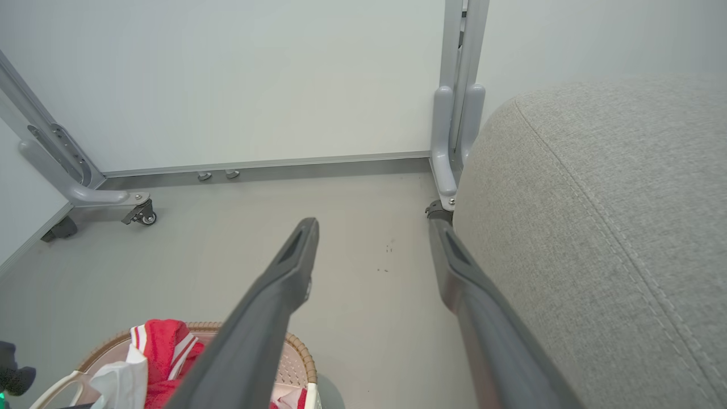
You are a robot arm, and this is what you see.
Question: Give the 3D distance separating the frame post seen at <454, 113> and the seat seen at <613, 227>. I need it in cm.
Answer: 50.4

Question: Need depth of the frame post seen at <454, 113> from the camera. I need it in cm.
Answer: 62.6

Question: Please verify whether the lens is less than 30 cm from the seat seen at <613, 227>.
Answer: Yep.

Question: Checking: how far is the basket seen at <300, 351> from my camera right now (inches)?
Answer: 11.9

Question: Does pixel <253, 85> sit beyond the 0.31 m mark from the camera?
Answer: Yep.

